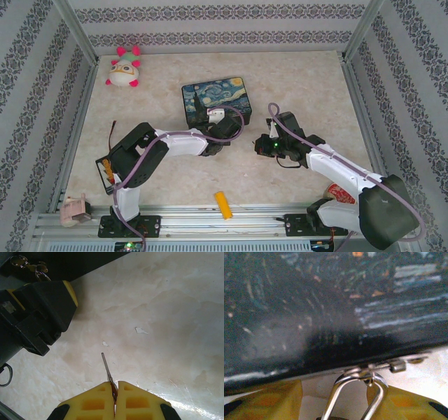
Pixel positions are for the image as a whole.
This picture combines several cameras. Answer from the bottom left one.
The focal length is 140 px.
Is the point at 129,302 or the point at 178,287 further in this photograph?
the point at 129,302

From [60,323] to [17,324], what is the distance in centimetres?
4.5

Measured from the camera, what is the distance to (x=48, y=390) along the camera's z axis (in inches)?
10.26

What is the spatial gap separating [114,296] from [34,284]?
0.09 meters

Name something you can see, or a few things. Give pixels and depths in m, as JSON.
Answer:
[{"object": "key", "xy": [106, 365], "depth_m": 0.183}]

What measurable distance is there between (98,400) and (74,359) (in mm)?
157

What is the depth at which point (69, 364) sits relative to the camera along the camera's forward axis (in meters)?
0.23

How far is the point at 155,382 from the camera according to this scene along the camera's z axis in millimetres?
152

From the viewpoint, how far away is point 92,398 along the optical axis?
0.232ft

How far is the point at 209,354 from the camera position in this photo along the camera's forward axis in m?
0.12

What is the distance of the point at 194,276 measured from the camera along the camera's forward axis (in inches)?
5.05

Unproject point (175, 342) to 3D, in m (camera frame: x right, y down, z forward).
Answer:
(0.065, 0.005, 0.140)

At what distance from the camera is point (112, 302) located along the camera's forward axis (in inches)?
6.98

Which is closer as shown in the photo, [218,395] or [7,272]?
[218,395]

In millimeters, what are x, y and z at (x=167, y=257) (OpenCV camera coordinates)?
(57, -82, 140)

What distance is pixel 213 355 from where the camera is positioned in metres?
0.12

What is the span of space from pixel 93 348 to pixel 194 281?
0.14m

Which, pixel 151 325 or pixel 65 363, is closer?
pixel 151 325
